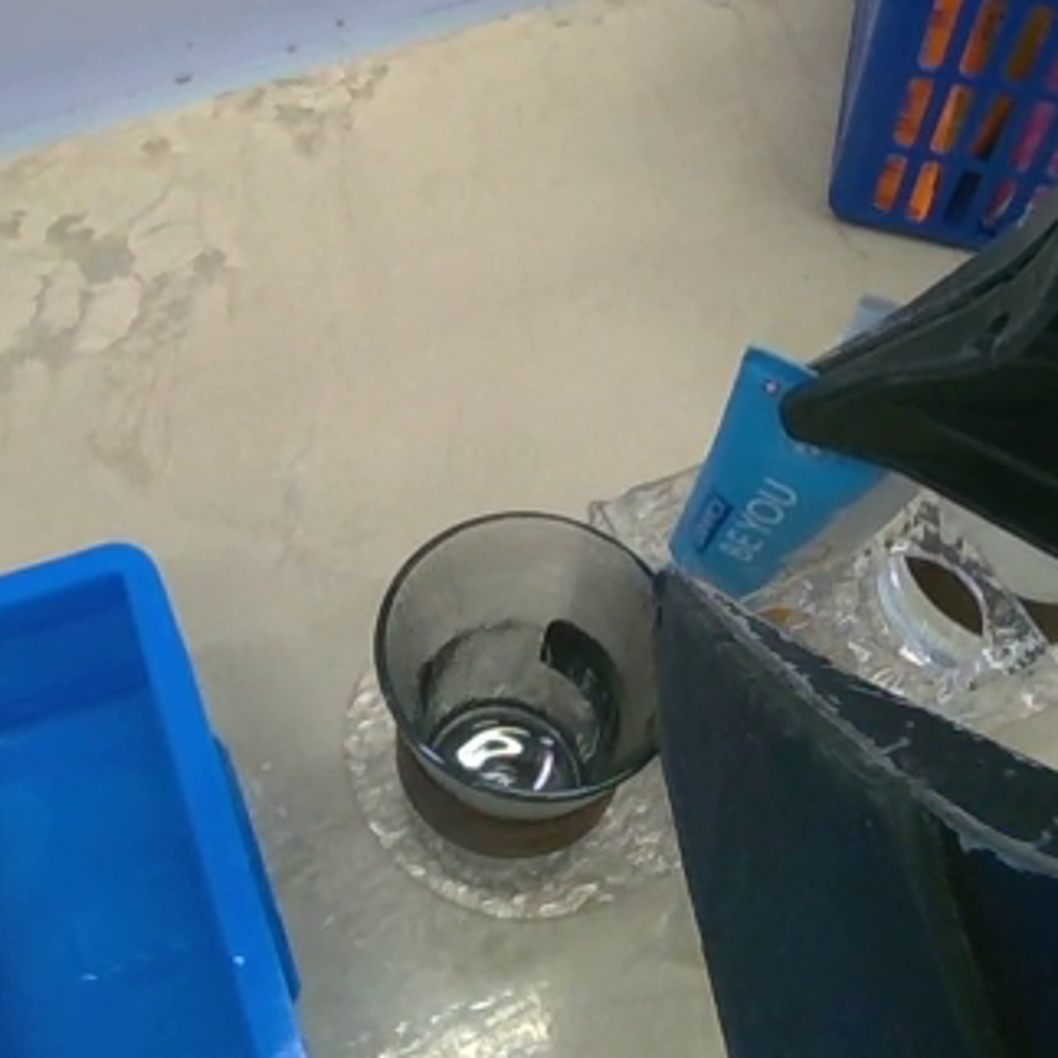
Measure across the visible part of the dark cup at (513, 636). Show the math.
Physical span ~ 9.7 cm
Edges: (511, 516), (519, 856)
Apparent span = sqrt((519 - 511)**2 + (856 - 516)**2) = 340 px
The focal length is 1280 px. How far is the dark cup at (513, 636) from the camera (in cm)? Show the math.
Depth = focal length * physical span / apparent span = 1280 * 9.7 / 340 = 36.5 cm
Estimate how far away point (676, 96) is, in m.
0.631
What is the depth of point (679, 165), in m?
0.602
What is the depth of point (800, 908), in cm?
9.7
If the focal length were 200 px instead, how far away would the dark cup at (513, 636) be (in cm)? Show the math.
Depth = focal length * physical span / apparent span = 200 * 9.7 / 340 = 5.7 cm
